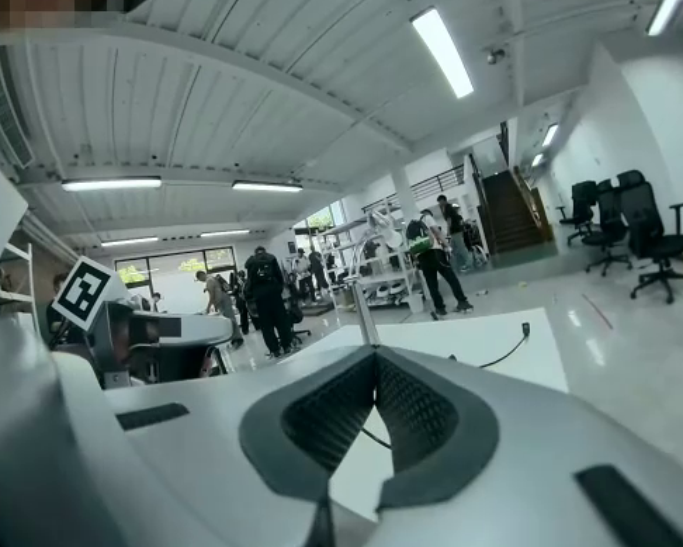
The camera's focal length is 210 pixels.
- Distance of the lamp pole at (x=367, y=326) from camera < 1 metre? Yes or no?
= yes
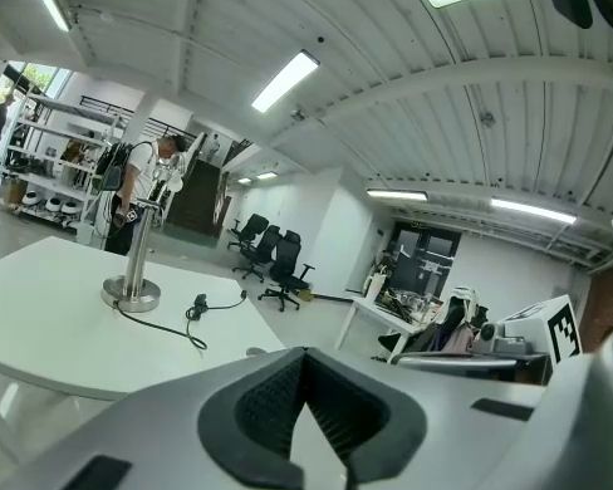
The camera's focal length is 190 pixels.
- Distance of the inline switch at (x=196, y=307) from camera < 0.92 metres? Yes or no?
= yes
